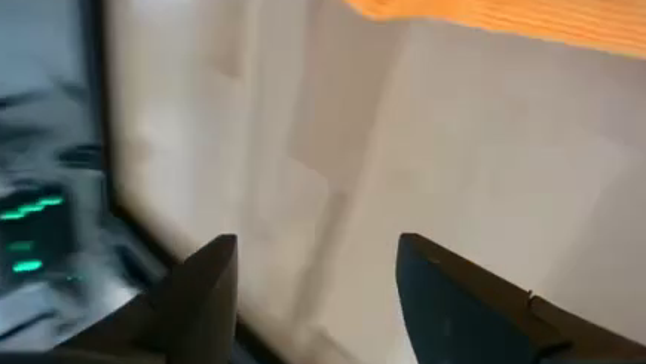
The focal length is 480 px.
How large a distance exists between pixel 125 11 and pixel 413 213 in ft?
0.810

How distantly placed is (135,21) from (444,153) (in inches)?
9.32

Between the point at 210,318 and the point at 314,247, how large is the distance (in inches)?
7.97

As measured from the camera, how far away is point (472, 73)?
189 mm

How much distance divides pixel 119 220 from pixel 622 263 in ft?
1.254

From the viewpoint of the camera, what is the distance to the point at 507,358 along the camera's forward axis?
0.068 m

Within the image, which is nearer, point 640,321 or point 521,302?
point 521,302

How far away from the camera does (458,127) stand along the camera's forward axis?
0.200m

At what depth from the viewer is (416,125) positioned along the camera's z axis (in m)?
0.212

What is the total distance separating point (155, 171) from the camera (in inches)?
14.88

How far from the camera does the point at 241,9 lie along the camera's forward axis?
255mm

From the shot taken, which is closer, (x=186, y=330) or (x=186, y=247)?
(x=186, y=330)

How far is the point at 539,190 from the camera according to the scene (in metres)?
0.188

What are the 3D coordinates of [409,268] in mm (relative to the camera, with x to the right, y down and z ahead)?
(17, 17, 99)

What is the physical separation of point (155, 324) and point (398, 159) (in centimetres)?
17.2

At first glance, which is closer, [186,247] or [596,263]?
[596,263]

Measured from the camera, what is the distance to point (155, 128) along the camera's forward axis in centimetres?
35.5

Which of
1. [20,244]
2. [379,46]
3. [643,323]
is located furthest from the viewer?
[20,244]

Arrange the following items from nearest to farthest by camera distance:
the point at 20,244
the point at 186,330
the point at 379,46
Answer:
the point at 186,330
the point at 379,46
the point at 20,244

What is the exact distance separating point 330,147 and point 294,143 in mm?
25

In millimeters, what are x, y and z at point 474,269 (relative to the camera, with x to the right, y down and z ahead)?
(27, 16, 90)

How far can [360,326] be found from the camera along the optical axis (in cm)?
28.0

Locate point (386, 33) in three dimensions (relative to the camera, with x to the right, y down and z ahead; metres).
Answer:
(0.026, -0.062, 0.205)
